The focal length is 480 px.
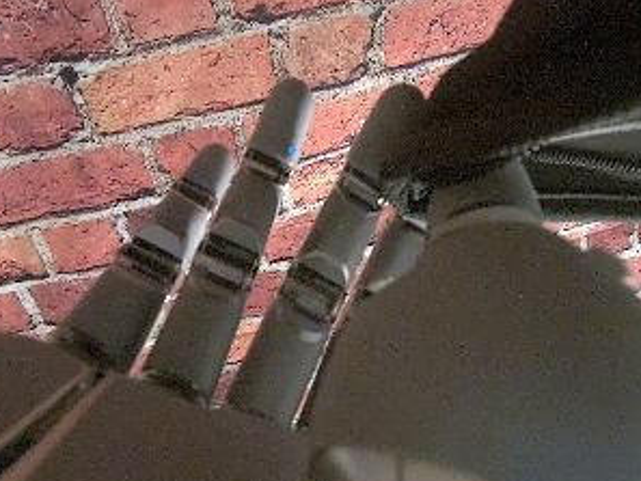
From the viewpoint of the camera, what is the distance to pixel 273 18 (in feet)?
1.546

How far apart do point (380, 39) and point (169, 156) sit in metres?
0.241

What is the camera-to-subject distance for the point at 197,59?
0.471 m

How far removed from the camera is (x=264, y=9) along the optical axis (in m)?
0.466

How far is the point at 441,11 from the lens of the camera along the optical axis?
50.8cm

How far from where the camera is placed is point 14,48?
0.430 m

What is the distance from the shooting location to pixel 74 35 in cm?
43.7

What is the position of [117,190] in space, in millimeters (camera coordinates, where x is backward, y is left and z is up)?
(-516, 222, 48)

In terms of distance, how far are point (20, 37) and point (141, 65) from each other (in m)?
0.103

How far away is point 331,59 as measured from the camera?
50.2 centimetres

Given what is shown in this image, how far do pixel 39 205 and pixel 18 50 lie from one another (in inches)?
5.76

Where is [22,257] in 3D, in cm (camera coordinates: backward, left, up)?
(-53.1, 34.3, -1.9)

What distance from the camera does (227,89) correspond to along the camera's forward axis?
19.35 inches

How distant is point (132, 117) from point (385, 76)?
0.261 m

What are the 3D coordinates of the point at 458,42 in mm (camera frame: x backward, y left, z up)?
(-530, -140, 186)

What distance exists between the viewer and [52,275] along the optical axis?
1.806 ft

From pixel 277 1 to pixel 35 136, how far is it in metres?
0.265

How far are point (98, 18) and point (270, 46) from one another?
156mm
